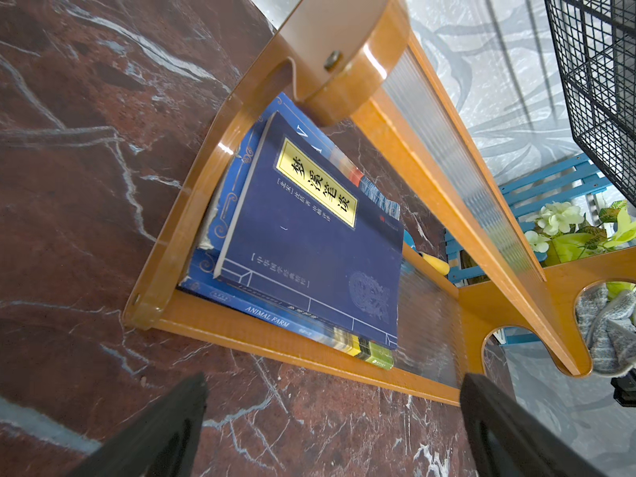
Prompt: How far away does the spot at pixel 433,89 sit from the point where this was shot? Use centimeters. Leave out the unit.
Response: 19.1

Prompt: In this picture, how far from the camera is the spot at pixel 114,408? Use centimeters. Leave out the unit.
Response: 14.0

Prompt: distance from camera to the spot at pixel 192,245? Use centimeters. Leave out the unit.
Response: 15.9

